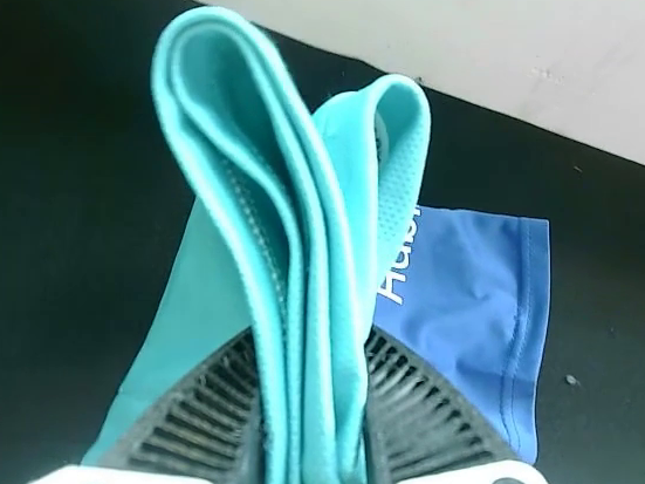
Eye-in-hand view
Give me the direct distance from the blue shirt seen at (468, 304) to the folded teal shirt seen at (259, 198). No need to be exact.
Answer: 213 millimeters
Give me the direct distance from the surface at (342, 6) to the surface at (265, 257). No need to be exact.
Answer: 302 millimeters
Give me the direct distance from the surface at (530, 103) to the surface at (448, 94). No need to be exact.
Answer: 64 millimeters
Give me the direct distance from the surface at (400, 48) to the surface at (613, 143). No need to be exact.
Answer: 203 millimeters
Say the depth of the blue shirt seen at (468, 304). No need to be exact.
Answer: 298 millimeters
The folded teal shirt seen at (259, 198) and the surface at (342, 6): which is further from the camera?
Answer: the surface at (342, 6)
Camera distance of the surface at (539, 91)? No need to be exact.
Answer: 401 millimeters
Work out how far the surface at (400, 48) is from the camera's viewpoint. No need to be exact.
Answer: 388 millimeters
